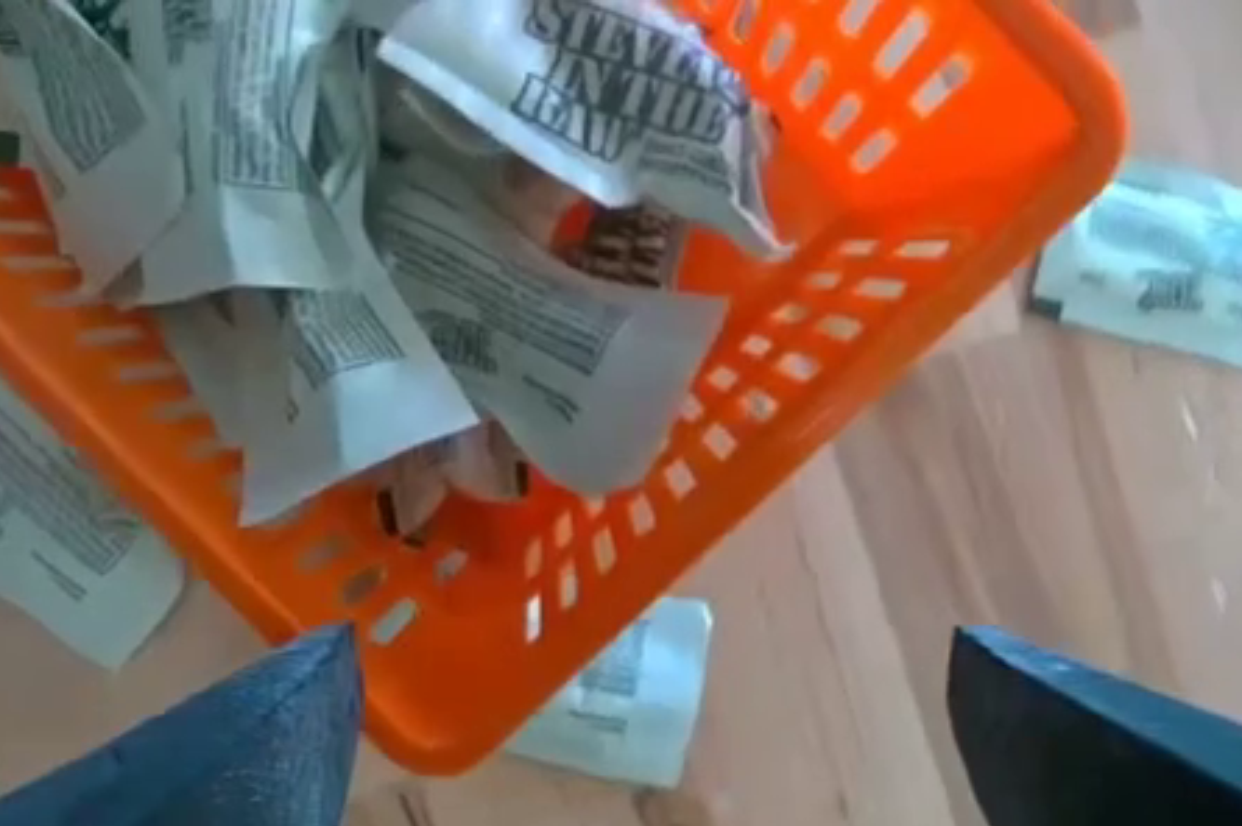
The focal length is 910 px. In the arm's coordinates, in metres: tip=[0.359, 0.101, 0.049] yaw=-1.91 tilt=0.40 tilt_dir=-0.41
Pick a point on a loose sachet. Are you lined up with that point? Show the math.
Loose sachet: at (623, 685)
Where the gripper would land: (630, 621)
Gap right in the picture ≈ -0.001 m
Gap up in the picture ≈ -0.012 m
Picture right, in the arm's axes = (cos(yaw), sin(yaw)) = (cos(-1.91), sin(-1.91)) = (-0.333, -0.943)
Picture up, in the arm's axes = (-sin(yaw), cos(yaw)) = (0.943, -0.333)
Move = gap right × picture right + gap up × picture up = -0.001 × (-0.333, -0.943) + (-0.012) × (0.943, -0.333) = (-0.011, 0.005) m
New position = tip + move = (0.359, 0.101) + (-0.011, 0.005) = (0.348, 0.106) m
Distance to move = √((-0.011)² + 0.005²) = 0.012 m
Lined up (within 0.02 m)? 0.012 < 0.02, so yes
